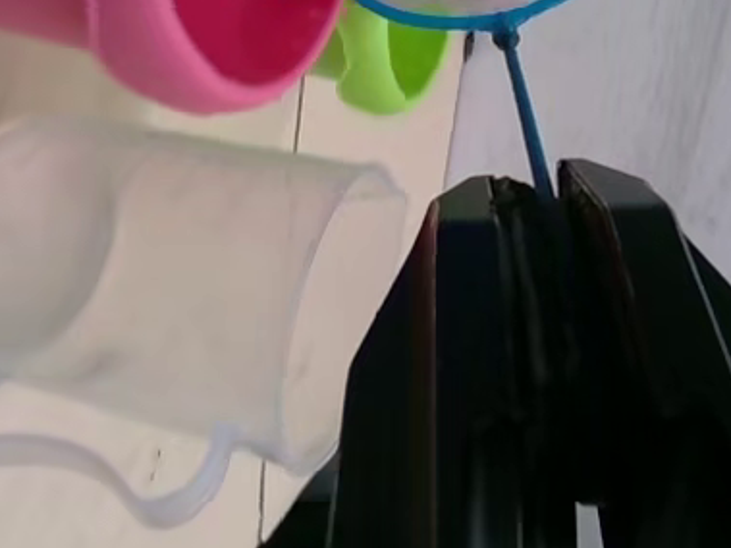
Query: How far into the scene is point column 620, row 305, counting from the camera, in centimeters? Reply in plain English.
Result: Seen from the camera, point column 620, row 305 lies at a depth of 6.2 cm.
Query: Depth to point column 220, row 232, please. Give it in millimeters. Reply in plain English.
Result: In this image, the depth of point column 220, row 232 is roughly 199 mm.
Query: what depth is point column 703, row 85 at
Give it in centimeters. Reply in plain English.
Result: The distance between the lens and point column 703, row 85 is 59.9 cm.
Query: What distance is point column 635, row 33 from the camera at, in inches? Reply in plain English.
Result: Seen from the camera, point column 635, row 33 lies at a depth of 24.3 in.
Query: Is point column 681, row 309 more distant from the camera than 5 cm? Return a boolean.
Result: True
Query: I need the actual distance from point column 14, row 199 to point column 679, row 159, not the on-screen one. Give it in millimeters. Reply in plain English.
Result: The estimated distance from point column 679, row 159 to point column 14, row 199 is 551 mm.
